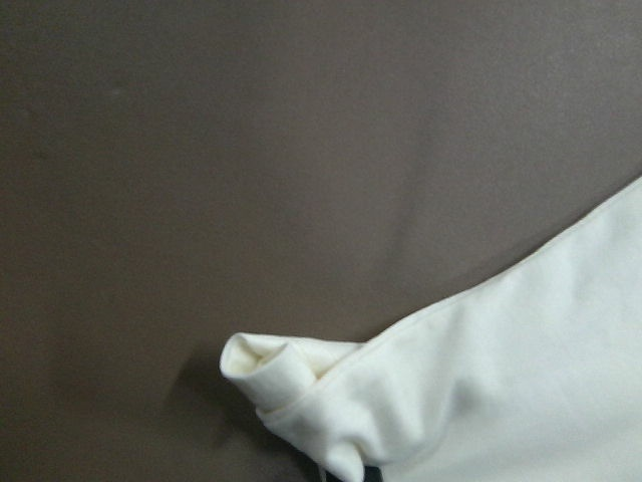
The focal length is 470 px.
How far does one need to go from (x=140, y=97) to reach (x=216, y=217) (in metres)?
0.048

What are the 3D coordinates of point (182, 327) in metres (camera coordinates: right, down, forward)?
(-0.047, 0.028, 0.158)

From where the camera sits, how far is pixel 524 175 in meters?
0.168

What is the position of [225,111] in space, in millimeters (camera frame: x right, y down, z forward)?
(-33, -45, 161)

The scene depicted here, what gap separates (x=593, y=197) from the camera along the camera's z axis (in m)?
0.170

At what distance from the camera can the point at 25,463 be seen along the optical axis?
15.3 centimetres

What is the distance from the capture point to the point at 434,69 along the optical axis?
0.166 m

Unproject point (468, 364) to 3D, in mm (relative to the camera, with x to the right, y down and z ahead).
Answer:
(51, 42, 161)

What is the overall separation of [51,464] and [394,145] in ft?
0.519

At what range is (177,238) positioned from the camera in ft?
0.520

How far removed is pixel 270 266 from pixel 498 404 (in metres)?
0.093

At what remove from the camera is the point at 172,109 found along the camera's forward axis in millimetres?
159

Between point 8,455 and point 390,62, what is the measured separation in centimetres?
18.5

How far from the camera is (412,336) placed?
0.529 feet

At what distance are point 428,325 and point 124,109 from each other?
12.8 cm

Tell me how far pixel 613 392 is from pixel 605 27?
13.3cm

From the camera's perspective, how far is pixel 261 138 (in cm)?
16.1

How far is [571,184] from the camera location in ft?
0.555
